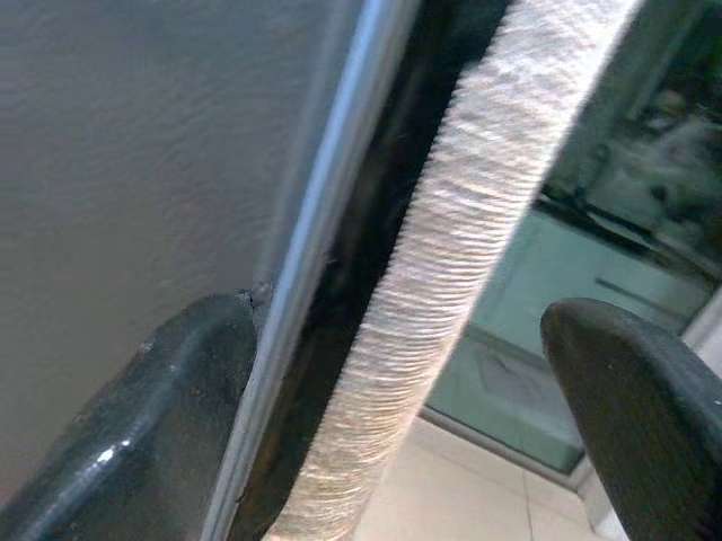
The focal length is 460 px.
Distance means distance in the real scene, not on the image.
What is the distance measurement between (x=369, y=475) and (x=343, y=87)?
86mm

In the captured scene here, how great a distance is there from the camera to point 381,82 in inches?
3.05

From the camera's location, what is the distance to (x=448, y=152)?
0.077 meters

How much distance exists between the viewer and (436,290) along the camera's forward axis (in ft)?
0.286

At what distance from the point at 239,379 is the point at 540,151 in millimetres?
71

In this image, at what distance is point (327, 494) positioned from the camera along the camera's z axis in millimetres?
110

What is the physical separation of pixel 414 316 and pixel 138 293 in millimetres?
65

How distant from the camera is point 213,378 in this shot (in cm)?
7.7

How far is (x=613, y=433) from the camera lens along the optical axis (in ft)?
0.251

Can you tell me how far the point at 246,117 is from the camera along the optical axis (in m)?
0.088

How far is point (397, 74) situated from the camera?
0.251ft

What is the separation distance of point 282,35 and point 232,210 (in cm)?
3.5

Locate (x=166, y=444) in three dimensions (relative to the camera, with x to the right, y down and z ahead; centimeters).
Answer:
(-2.8, 2.3, 6.3)

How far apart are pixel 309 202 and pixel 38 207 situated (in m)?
0.065

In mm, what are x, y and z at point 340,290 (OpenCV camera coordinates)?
(-6, 3, 91)

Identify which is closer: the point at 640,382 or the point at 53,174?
the point at 640,382

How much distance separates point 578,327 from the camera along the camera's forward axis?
0.286 feet

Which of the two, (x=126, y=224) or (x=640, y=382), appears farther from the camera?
(x=126, y=224)

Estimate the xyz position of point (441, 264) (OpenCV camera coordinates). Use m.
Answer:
(0.013, -0.002, 0.085)

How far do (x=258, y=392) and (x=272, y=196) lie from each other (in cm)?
4.5
